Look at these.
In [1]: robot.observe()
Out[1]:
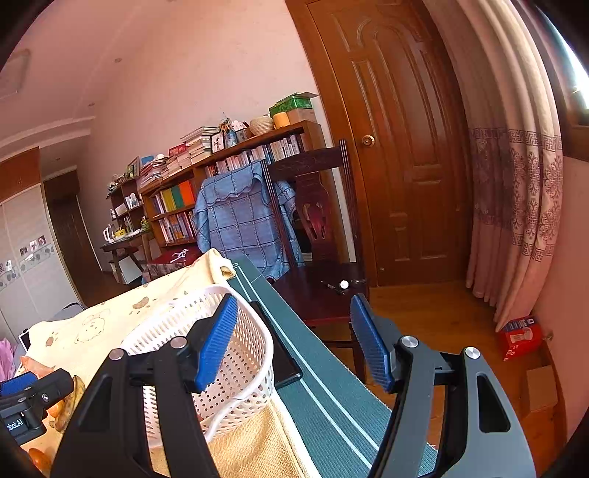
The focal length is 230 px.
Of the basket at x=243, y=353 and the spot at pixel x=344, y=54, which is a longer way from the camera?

the spot at pixel x=344, y=54

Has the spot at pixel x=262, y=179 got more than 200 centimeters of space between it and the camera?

no

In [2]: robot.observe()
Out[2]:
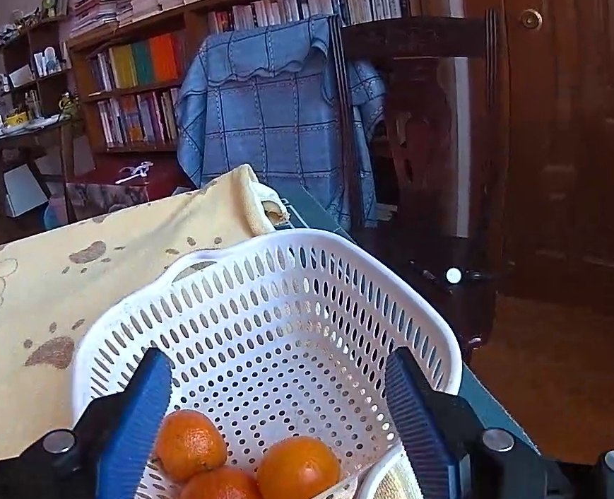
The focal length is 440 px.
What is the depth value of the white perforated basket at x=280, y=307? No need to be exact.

28 centimeters

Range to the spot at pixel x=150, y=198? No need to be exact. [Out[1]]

178 centimeters

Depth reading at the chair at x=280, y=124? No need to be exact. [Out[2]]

115 centimeters

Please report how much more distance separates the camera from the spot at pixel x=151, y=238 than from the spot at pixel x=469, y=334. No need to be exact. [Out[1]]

106 centimeters

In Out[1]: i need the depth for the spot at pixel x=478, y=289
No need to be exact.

93 centimeters

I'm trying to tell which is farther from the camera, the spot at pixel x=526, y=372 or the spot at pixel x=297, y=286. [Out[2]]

the spot at pixel x=526, y=372

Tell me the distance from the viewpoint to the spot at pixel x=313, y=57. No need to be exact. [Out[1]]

102 centimeters

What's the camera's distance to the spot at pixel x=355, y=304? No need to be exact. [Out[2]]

25 centimeters

